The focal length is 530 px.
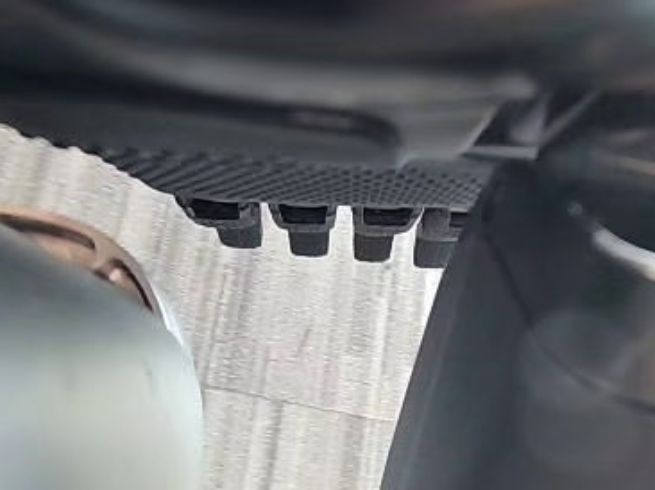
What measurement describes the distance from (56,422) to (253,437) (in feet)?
1.769

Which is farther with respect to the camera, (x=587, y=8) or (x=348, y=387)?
(x=348, y=387)

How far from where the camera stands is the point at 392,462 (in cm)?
7.0

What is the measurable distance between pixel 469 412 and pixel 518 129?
28 mm

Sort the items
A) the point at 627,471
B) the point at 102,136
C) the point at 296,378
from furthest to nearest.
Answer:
1. the point at 296,378
2. the point at 102,136
3. the point at 627,471

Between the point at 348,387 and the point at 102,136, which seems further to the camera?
the point at 348,387

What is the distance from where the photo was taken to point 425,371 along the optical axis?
6.2 centimetres

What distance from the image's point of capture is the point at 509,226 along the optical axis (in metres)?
0.051

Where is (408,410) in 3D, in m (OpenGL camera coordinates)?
(0.010, -0.021, -0.066)

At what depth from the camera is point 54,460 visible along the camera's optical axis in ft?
0.412

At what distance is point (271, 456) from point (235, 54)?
0.651 meters

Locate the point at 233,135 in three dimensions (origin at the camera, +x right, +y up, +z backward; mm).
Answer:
(-10, 11, -60)

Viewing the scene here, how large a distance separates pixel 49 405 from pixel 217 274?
0.534 m

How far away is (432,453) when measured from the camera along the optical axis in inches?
2.16

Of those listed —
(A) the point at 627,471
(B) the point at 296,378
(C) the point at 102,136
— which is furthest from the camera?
(B) the point at 296,378

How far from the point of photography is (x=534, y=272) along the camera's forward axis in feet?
0.155

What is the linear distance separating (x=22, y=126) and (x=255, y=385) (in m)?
0.606

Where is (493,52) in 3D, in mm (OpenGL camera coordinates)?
(14, 16, -46)

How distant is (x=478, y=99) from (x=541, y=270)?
0.017 meters

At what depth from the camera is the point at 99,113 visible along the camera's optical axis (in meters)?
0.064

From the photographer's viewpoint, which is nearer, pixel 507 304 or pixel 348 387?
pixel 507 304

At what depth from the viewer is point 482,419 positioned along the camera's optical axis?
0.162 ft

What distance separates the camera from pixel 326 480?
2.178 ft
